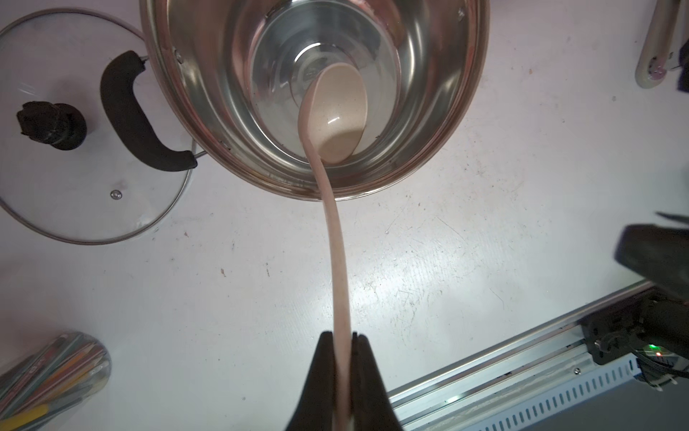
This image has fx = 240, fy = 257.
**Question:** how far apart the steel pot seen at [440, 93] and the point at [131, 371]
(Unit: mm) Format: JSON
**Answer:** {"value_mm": 486}

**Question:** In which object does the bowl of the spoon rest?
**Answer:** The bowl of the spoon is inside the metal pot.

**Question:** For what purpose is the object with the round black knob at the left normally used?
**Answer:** It is a lid, which is normally used to cover a pot during cooking.

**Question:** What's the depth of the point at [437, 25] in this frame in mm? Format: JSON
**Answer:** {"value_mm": 238}

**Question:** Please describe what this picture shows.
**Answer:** The picture shows a gripper holding a long beige spoon in a shiny metal pot on a pale surface, with a clear lid and a container of colourful sticks to the left and a metal rail at the lower right.

